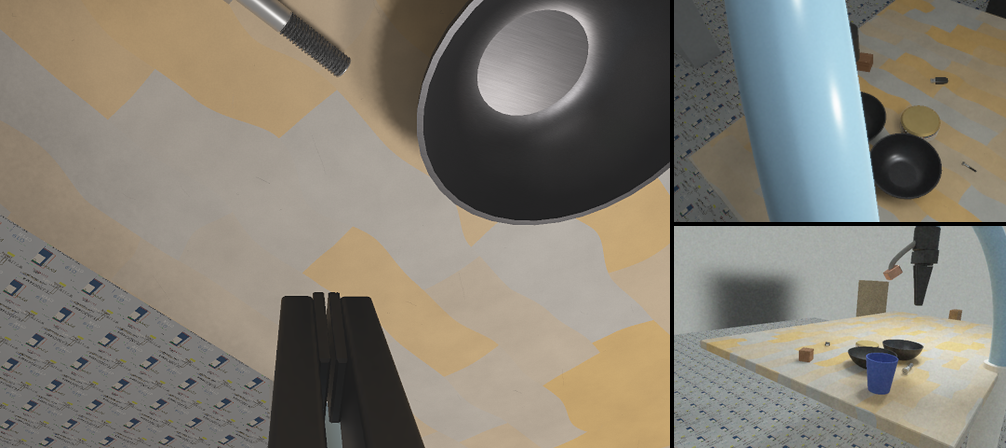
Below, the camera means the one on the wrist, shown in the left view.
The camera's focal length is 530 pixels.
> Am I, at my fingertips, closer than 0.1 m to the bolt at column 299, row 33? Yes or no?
No.
